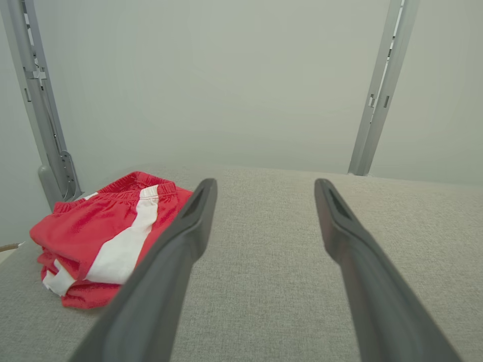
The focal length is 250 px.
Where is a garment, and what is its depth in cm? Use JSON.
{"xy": [99, 233], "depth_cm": 24.9}
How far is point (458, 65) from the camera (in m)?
0.677
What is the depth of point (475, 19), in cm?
62.6
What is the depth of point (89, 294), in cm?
21.1
